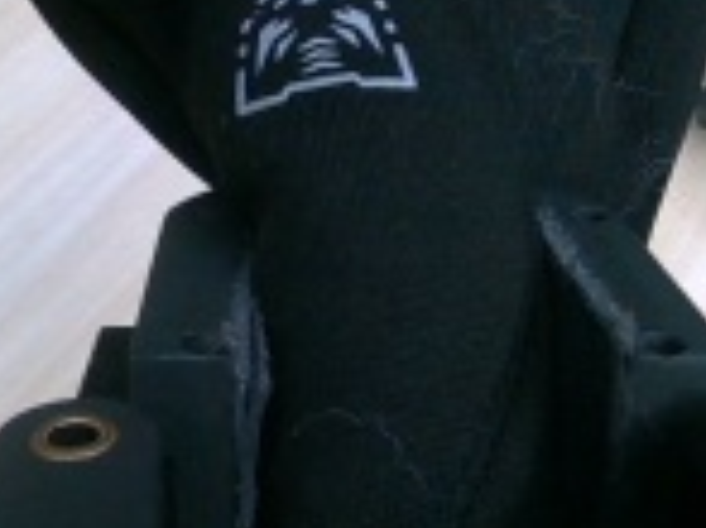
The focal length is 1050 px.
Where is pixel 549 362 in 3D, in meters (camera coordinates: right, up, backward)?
(0.016, -0.008, -0.087)

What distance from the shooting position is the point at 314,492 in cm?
7.9

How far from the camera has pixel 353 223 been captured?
3.37 inches

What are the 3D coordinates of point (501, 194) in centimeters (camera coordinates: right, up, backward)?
(1.2, 0.6, -8.9)

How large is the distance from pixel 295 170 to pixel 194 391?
2.2 cm

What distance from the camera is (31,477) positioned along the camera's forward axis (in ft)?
0.215

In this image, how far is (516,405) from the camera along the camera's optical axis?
8.5 centimetres

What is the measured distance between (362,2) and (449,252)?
24 millimetres

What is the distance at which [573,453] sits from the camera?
8.3 cm

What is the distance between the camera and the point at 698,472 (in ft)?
0.255

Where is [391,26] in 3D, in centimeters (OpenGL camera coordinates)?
(0.3, 2.1, -9.1)

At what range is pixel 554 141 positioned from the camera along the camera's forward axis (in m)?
0.098

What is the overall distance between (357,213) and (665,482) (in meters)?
0.031

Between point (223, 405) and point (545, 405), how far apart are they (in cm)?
2.7

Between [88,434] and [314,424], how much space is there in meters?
0.018

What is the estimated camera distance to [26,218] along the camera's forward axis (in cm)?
27.9

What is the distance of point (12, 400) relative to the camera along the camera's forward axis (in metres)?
0.262
